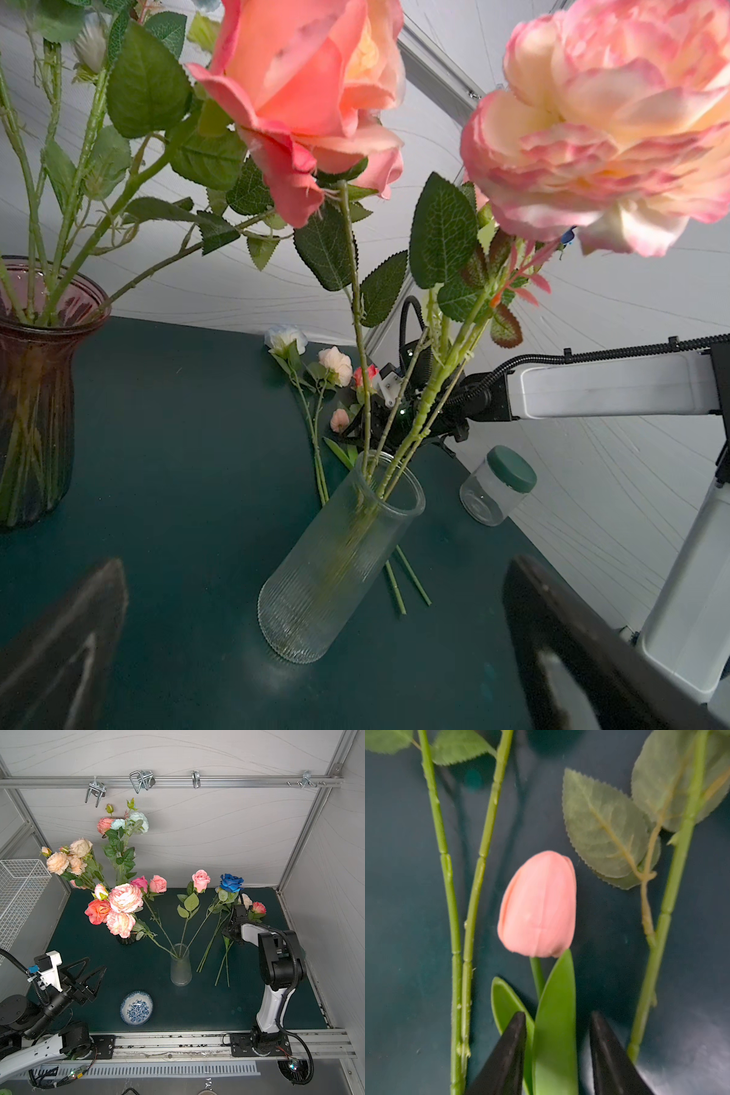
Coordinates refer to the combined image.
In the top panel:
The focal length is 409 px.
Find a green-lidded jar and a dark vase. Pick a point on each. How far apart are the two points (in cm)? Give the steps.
Green-lidded jar: pixel (497, 487), depth ≈ 69.0 cm
Dark vase: pixel (12, 410), depth ≈ 32.4 cm
Gap in the image plane ≈ 57.6 cm
Depth gap = 69.0 − 32.4 = 36.6 cm
Total distance = √(gap in the image plane² + depth gap²) = √(57.6² + 36.6²) = 68.2 cm
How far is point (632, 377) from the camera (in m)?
0.402
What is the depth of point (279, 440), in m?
0.635
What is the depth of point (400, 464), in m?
0.375
